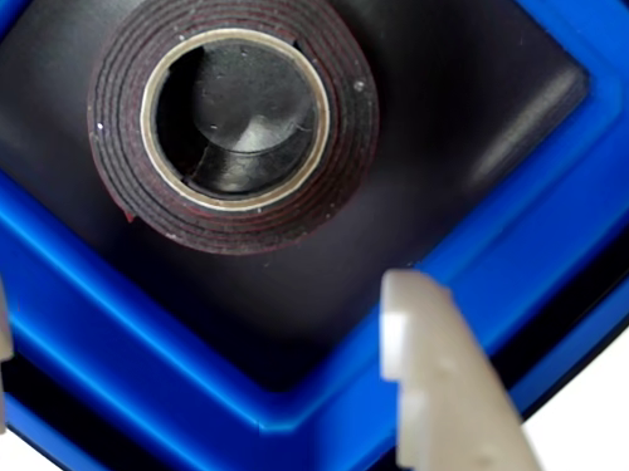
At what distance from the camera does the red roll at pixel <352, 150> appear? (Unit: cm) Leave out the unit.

13

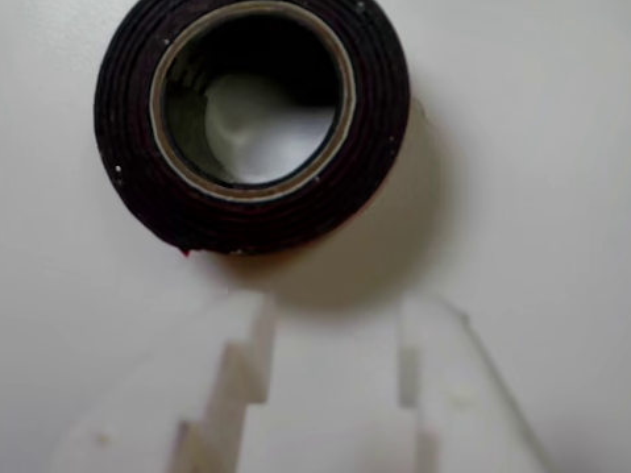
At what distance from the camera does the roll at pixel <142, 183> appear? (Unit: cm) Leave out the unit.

15

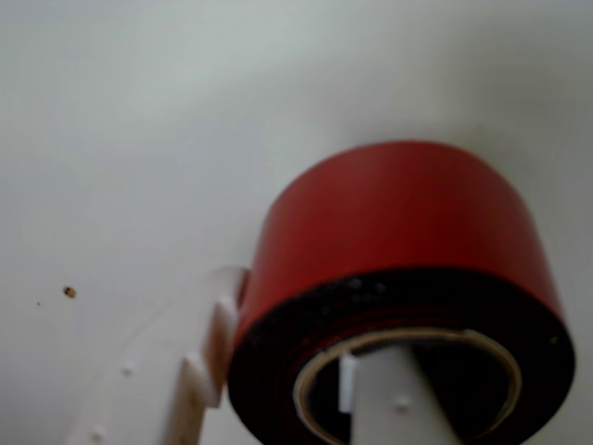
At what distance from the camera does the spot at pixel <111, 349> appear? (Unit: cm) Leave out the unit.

12

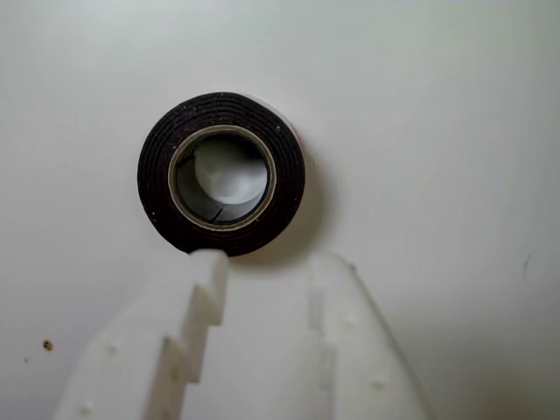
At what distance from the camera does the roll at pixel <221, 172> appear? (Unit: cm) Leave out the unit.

20

